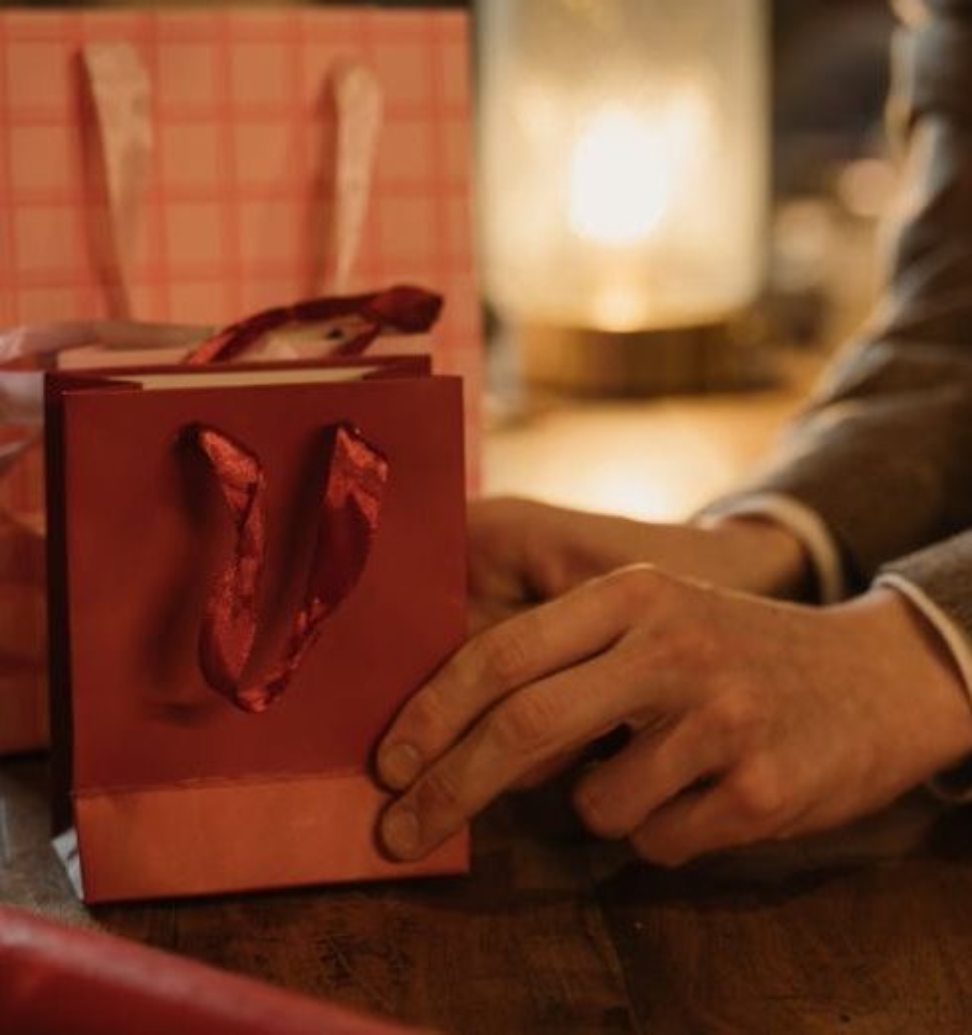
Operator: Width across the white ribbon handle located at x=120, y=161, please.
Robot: Around 2.1 cm
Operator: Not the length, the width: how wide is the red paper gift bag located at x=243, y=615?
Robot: Around 11.9 cm
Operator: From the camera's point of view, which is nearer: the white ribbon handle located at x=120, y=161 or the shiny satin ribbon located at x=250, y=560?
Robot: The shiny satin ribbon
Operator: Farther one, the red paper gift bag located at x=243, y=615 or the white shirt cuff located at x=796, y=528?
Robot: The white shirt cuff
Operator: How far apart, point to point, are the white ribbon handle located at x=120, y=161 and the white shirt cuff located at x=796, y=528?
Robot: Around 28.9 cm
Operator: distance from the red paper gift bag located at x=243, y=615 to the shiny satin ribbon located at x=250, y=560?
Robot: Around 1.6 cm
